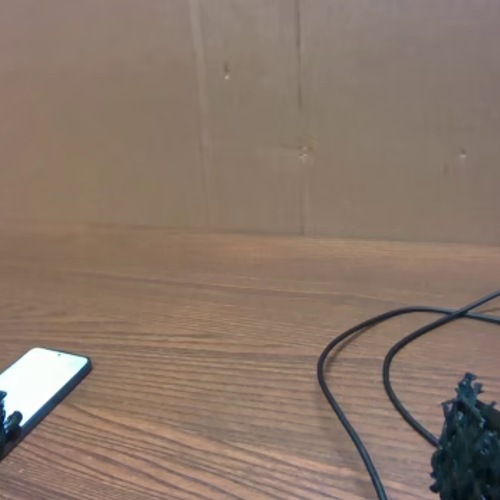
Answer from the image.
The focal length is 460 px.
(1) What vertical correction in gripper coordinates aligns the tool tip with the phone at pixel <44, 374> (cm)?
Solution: Down by 20.4 cm
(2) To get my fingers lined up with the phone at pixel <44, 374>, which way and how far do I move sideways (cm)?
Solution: Left by 16.8 cm
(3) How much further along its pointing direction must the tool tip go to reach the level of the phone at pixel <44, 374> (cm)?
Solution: 25.8 cm
